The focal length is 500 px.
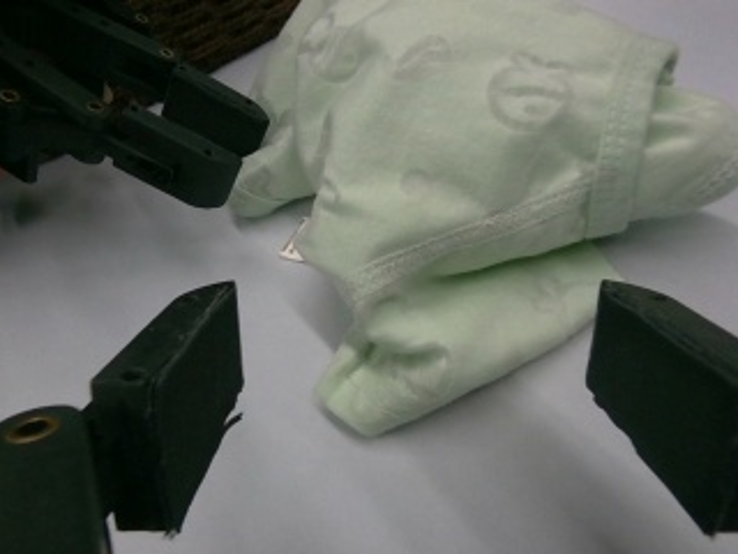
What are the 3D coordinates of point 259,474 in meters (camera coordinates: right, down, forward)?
(-0.029, 0.053, 0.134)

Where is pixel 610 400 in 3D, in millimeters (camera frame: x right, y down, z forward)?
(42, 22, 88)

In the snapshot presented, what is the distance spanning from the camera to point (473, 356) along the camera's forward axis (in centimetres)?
12.7

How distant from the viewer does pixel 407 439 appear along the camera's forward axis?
13.1cm

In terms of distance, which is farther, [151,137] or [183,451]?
[151,137]

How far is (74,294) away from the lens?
0.202 metres

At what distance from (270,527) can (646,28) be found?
10.07 inches

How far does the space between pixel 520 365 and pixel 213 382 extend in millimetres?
88

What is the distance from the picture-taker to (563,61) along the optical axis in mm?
132

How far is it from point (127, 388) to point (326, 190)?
3.32 inches

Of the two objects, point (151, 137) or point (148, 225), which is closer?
point (151, 137)

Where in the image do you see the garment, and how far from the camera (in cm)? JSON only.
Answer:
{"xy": [483, 197], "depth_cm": 12.8}

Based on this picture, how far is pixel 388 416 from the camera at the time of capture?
0.425 feet

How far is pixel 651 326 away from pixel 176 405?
7.1 cm

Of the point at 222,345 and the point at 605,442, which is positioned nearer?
the point at 222,345

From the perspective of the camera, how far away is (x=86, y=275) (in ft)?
0.682

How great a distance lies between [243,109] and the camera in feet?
0.650

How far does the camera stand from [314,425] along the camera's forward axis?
139 millimetres
